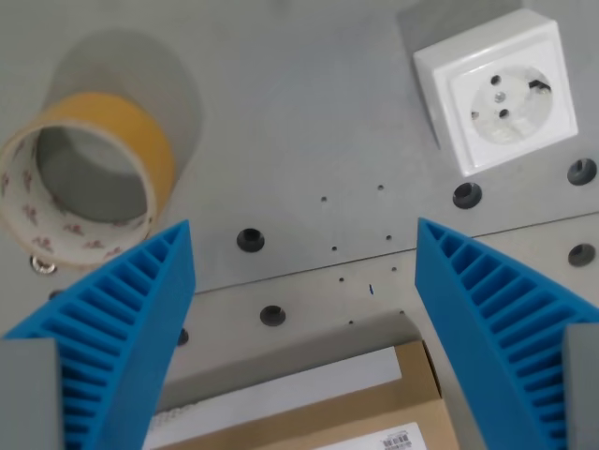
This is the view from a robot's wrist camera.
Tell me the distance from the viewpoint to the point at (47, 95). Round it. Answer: Its depth is about 32 cm.
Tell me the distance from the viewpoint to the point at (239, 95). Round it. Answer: Its depth is about 33 cm.
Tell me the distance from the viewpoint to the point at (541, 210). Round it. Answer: Its depth is about 36 cm.
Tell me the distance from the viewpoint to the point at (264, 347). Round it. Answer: Its depth is about 41 cm.
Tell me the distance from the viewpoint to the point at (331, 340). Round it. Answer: Its depth is about 41 cm.
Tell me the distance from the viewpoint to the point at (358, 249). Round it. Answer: Its depth is about 37 cm.
